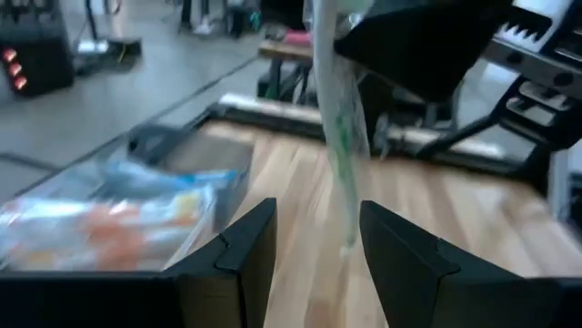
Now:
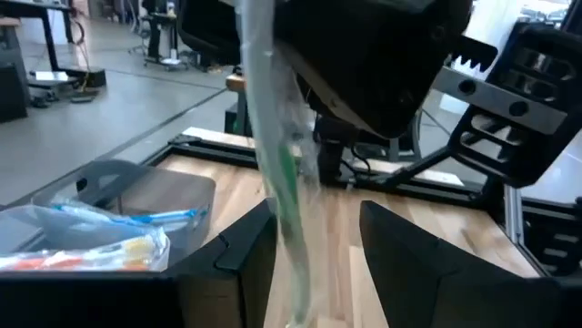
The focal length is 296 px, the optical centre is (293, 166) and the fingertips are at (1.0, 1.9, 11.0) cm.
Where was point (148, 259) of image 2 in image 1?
[195, 214]
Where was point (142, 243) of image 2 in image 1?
[190, 199]
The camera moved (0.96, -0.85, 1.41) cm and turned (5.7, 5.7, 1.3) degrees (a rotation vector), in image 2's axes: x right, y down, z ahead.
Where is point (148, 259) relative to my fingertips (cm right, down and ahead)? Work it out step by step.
Same point in image 1: (195, 214)
Lens distortion: small, but there's too little parallax to triangulate reliably
Estimated depth ≈ 30.1 cm
Right of the camera = (x − centre x) × depth ÷ focal length = (148 − 293) × 30.1 ÷ 296 = -14.7 cm
Down from the camera = (y − centre y) × depth ÷ focal length = (259 − 166) × 30.1 ÷ 296 = 9.5 cm
From the fingertips = (right, down, depth) − fingertips = (-14.7, 9.5, 30.1) − (1.0, 1.9, 11.0) = (-15.7, 7.6, 19.1) cm
Is that point where the fingertips would close? no
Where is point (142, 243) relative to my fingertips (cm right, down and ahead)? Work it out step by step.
Same point in image 1: (190, 199)
Lens distortion: small, but there's too little parallax to triangulate reliably
Estimated depth ≈ 30.6 cm
Right of the camera ≈ -15.8 cm
Down from the camera ≈ 8.0 cm
From the fingertips = (right, down, depth) − fingertips = (-15.8, 8.0, 30.6) − (1.0, 1.9, 11.0) = (-16.8, 6.1, 19.6) cm
Is that point where the fingertips would close? no
